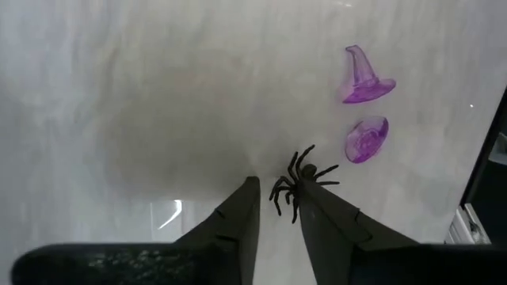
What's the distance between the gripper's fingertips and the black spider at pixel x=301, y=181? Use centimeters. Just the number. 1.2
